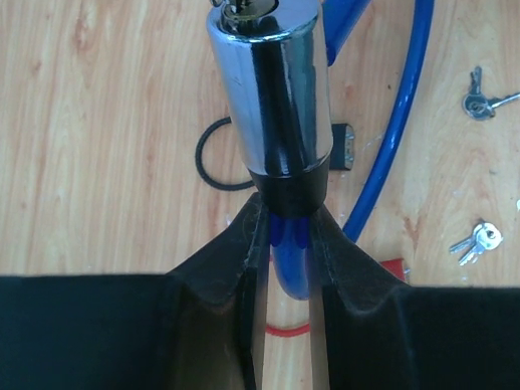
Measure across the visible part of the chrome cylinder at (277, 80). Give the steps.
True size: about 2.3 cm
Opposite edges: (226, 94), (327, 68)
Apparent size = sqrt((327 - 226)^2 + (94 - 68)^2) = 104 px
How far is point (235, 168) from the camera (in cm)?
36.4
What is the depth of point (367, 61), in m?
0.326
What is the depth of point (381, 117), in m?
0.319
